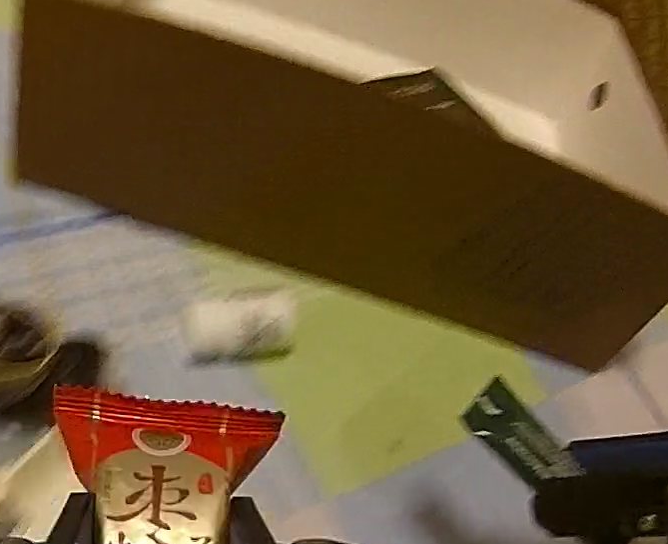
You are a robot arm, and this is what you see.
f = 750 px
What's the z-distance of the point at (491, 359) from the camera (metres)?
Its depth is about 0.389 metres.
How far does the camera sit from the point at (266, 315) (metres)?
Its depth is about 0.323 metres.
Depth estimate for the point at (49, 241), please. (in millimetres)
Around 338 millimetres.
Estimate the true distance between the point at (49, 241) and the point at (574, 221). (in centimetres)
Approximately 24.6 centimetres.
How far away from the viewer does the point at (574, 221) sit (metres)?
Roughly 0.332 metres from the viewpoint.
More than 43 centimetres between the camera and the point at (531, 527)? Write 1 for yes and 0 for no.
0
